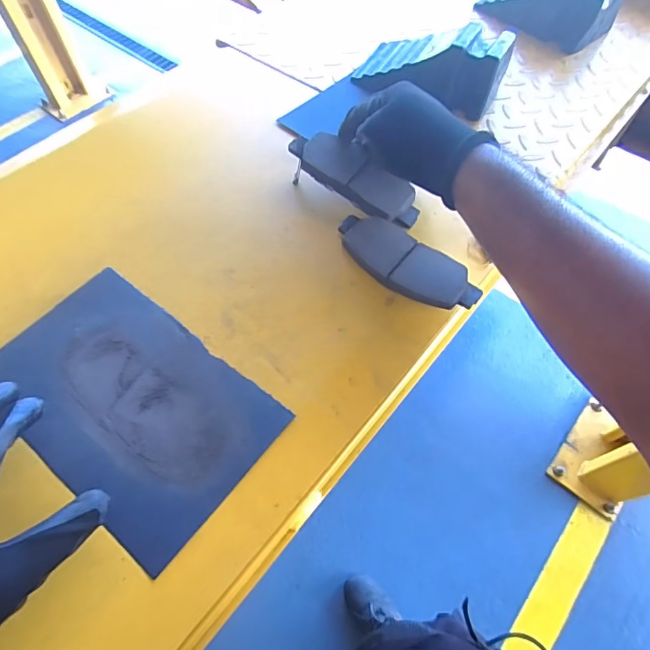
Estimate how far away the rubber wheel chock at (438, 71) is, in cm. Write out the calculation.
Edges: (368, 57), (497, 92)
Physical span ≈ 16.3 cm
Apparent span = √((497 - 368)² + (92 - 57)²) = 134 px
Focal length ≈ 440 px
Depth = focal length × physical span / apparent span = 440 × 16.3 / 134 = 53.5 cm
